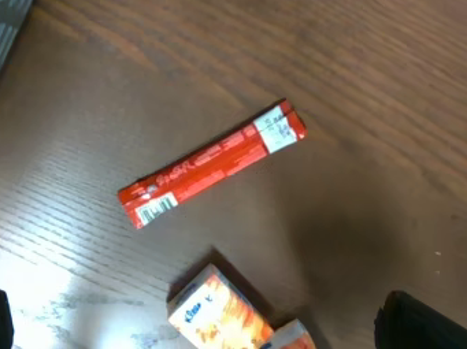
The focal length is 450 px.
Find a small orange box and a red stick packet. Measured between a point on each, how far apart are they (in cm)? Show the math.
Small orange box: at (217, 319), depth: about 35.6 cm
Red stick packet: at (274, 130), depth: about 35.8 cm
Gap across the image: about 15.8 cm
Depth gap = 35.8 - 35.6 = 0.2 cm
Total distance = sqrt(gap across the image^2 + depth gap^2) = sqrt(15.8^2 + 0.2^2) = 15.8 cm
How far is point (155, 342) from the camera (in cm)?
38.4
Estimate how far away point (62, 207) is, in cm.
35.9
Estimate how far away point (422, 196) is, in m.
0.387
